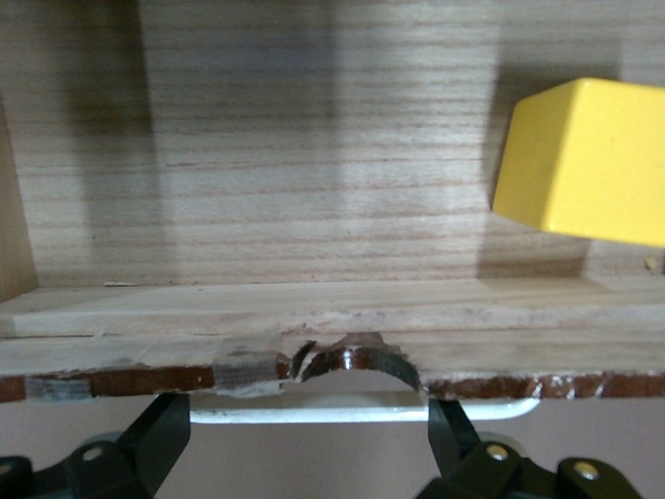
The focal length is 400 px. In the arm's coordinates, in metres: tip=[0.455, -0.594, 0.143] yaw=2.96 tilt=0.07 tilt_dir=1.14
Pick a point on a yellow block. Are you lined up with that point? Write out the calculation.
Yellow block: pixel (583, 172)
Spot straight below the gripper: (316, 368)
Offset right in the picture: about 0.094 m
Offset up in the picture: about 0.091 m
Picture right, in the arm's axes = (cos(yaw), sin(yaw)) = (cos(2.96), sin(2.96)) = (-0.984, 0.181)
Picture up, in the arm's axes = (-sin(yaw), cos(yaw)) = (-0.181, -0.984)
Move = offset right * picture right + offset up * picture up = 0.094 * (-0.984, 0.181) + 0.091 * (-0.181, -0.984) = (-0.109, -0.073) m
Target = tip + move = (0.455, -0.594) + (-0.109, -0.073) = (0.346, -0.667) m
Length of the move = sqrt((-0.109)^2 + (-0.073)^2) = 0.131 m
Lined up (within 0.02 m)? 0.131 >= 0.02, so no
